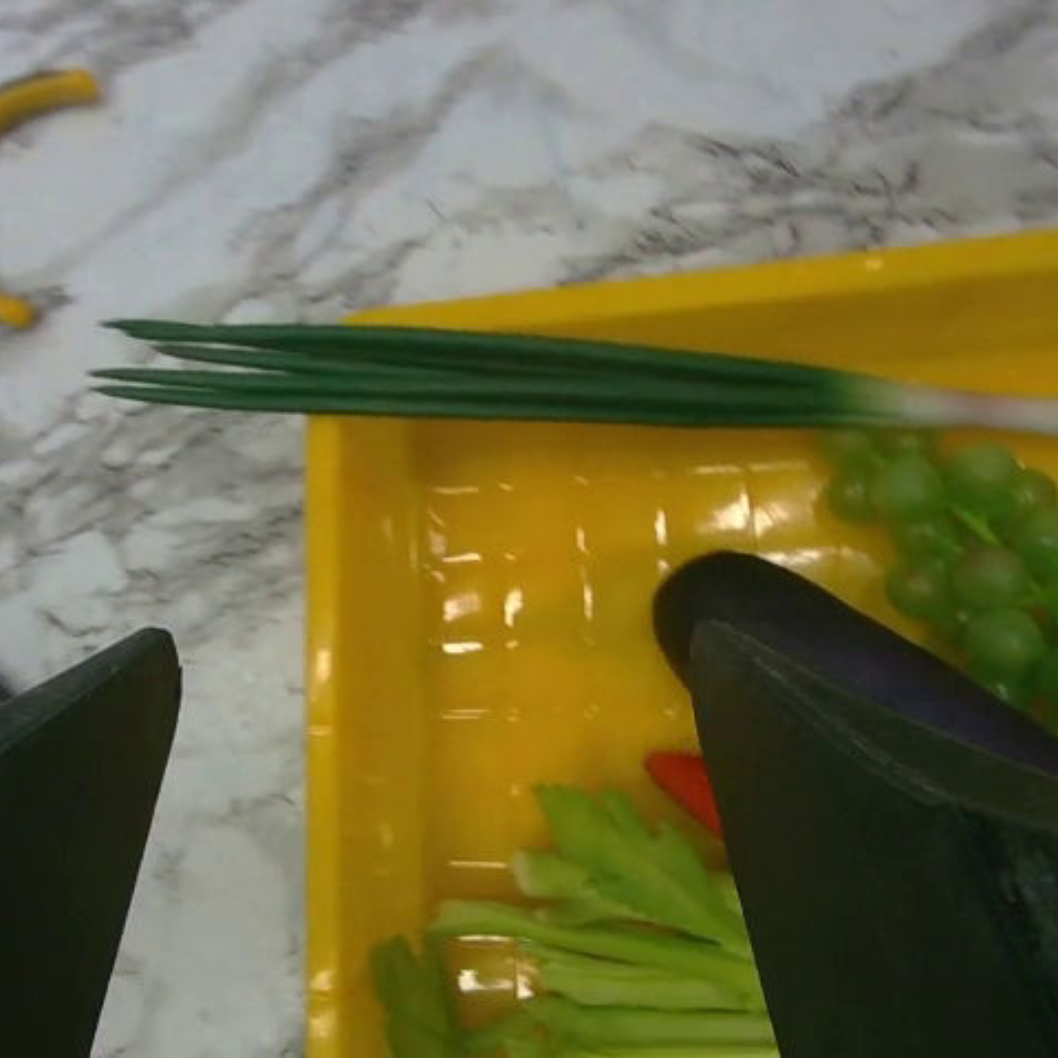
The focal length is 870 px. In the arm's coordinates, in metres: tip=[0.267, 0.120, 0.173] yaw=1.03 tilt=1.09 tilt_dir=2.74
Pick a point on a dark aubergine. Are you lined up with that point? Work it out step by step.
Dark aubergine: pixel (748, 594)
Spot straight below the gripper: (569, 677)
Gap right in the picture ~ 0.058 m
Gap up in the picture ~ 0.021 m
Picture right, in the arm's axes = (cos(yaw), sin(yaw)) = (cos(1.03), sin(1.03)) = (0.515, 0.857)
Picture up, in the arm's axes = (-sin(yaw), cos(yaw)) = (-0.857, 0.515)
Move = gap right * picture right + gap up * picture up = 0.058 * (0.515, 0.857) + 0.021 * (-0.857, 0.515) = (0.012, 0.061) m
Target = tip + move = (0.267, 0.120) + (0.012, 0.061) = (0.279, 0.181) m
Distance to move = sqrt(0.012**2 + 0.061**2) = 0.062 m
Lined up (within 0.02 m)? 0.062 >= 0.02, so no
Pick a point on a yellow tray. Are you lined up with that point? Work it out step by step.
Yellow tray: pixel (488, 556)
Spot straight below the gripper: (569, 677)
Gap right in the picture ~ -0.027 m
Gap up in the picture ~ 0.042 m
Picture right, in the arm's axes = (cos(yaw), sin(yaw)) = (cos(1.03), sin(1.03)) = (0.515, 0.857)
Picture up, in the arm's axes = (-sin(yaw), cos(yaw)) = (-0.857, 0.515)
Move = gap right * picture right + gap up * picture up = -0.027 * (0.515, 0.857) + 0.042 * (-0.857, 0.515) = (-0.050, -0.002) m
Target = tip + move = (0.267, 0.120) + (-0.050, -0.002) = (0.217, 0.118) m
Distance to move = sqrt((-0.050)**2 + (-0.002)**2) = 0.050 m
Lined up (within 0.02 m)? 0.050 >= 0.02, so no
